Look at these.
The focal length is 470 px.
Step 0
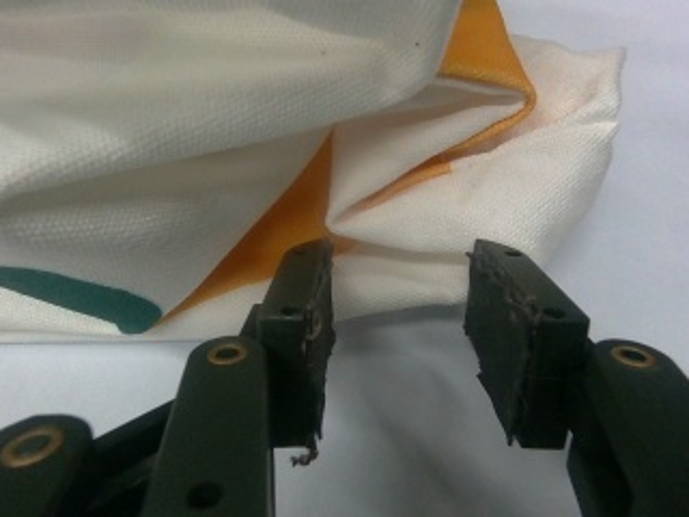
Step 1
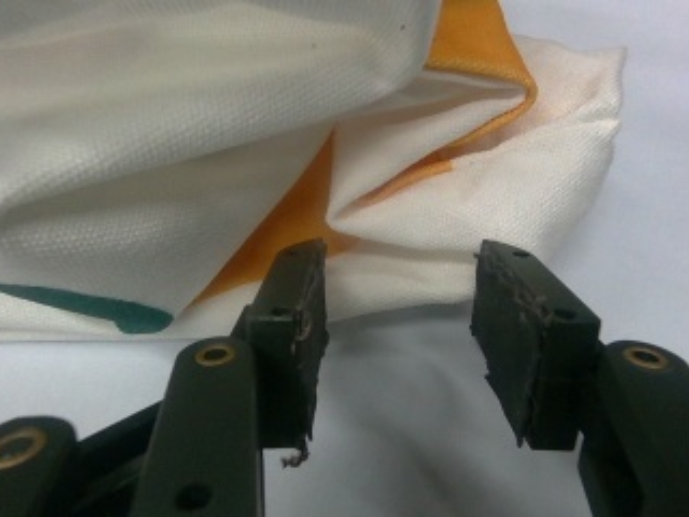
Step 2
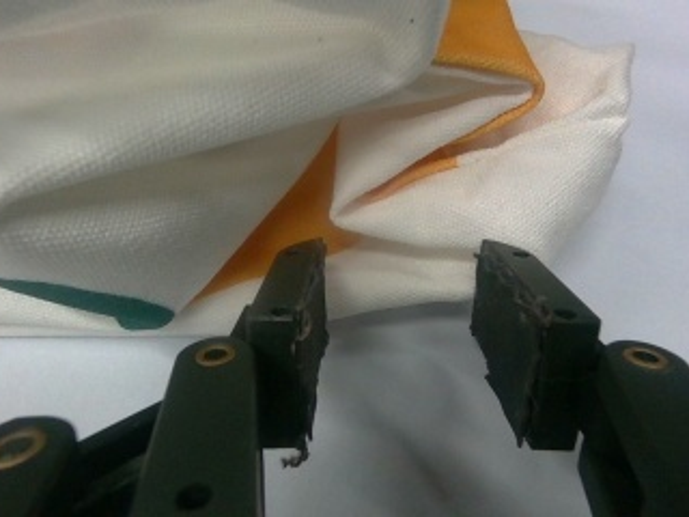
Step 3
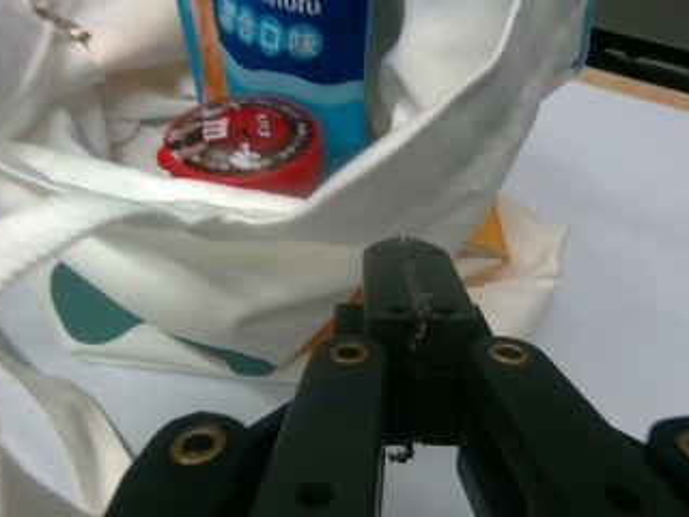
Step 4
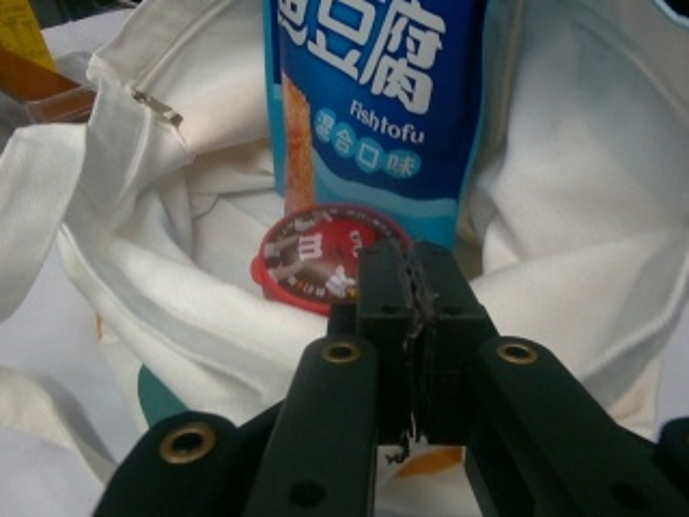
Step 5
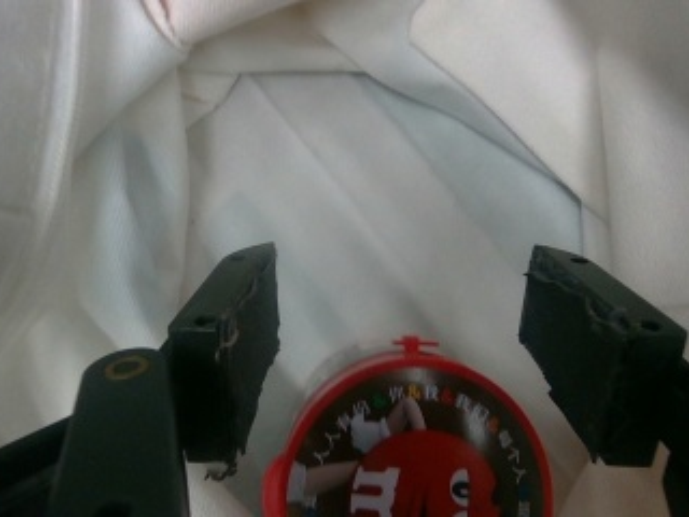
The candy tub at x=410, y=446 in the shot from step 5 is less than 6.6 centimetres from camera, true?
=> No
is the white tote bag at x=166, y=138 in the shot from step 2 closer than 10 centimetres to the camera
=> Yes
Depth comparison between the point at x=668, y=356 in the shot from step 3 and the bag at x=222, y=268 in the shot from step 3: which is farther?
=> The point at x=668, y=356 in the shot from step 3
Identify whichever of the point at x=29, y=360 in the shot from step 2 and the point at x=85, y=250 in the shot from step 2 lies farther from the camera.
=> The point at x=29, y=360 in the shot from step 2
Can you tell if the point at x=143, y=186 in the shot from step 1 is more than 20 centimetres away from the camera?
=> No
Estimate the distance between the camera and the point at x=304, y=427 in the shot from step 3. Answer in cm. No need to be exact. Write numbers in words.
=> Six centimetres
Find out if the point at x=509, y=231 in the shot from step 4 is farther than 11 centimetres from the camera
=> Yes
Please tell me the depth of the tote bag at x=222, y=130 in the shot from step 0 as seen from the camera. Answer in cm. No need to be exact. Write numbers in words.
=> Seven centimetres
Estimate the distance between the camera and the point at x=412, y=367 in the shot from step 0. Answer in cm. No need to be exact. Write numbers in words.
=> Thirteen centimetres
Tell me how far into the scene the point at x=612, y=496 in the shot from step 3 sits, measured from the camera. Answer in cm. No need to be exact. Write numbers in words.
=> Five centimetres
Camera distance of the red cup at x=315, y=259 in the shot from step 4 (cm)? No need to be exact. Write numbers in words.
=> Nineteen centimetres
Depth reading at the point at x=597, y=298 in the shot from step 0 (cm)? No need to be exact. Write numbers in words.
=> Thirteen centimetres
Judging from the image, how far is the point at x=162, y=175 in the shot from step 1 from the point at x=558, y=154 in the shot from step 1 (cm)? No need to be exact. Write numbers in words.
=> Eight centimetres
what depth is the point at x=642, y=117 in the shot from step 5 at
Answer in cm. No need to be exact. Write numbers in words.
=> Fifteen centimetres
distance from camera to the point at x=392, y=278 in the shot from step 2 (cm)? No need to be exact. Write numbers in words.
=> Twelve centimetres
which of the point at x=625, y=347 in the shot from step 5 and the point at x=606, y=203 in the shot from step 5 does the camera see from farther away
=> The point at x=606, y=203 in the shot from step 5
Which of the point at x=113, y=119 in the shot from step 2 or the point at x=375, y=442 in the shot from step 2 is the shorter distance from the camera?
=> The point at x=113, y=119 in the shot from step 2
